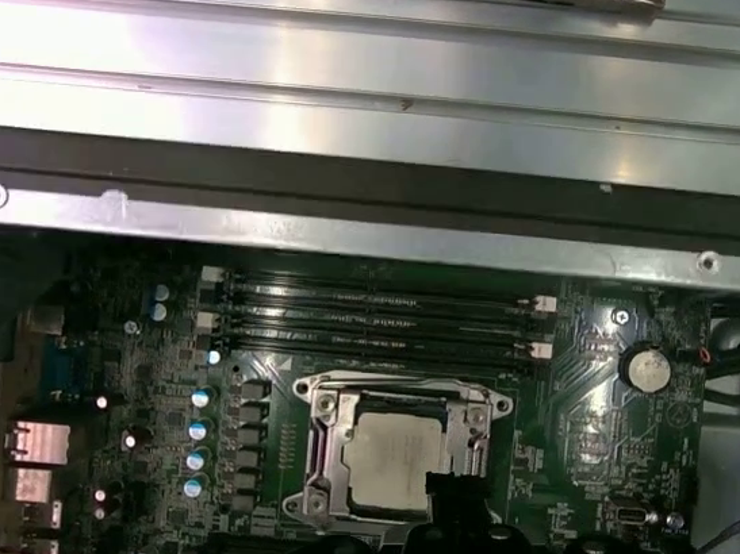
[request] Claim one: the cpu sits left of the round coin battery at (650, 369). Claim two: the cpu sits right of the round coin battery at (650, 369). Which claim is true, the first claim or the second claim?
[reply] The first claim.
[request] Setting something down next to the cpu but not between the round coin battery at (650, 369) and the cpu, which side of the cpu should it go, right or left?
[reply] Left.
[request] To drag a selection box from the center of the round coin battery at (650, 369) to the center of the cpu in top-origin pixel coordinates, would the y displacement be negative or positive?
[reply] Positive.
